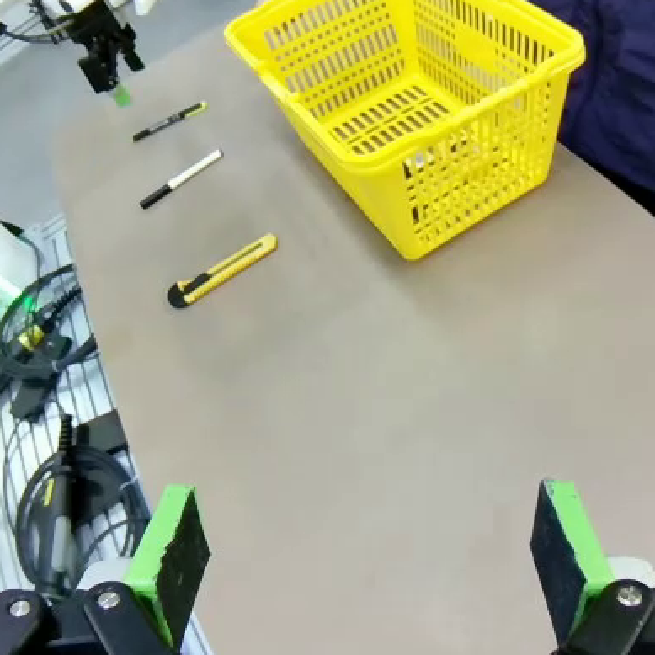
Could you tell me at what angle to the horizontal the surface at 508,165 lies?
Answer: 81°
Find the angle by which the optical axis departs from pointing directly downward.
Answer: 36°
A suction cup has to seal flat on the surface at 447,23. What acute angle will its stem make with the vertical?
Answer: 82°
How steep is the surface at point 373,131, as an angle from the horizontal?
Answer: 2°
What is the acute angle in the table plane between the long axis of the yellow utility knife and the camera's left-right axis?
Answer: 23°
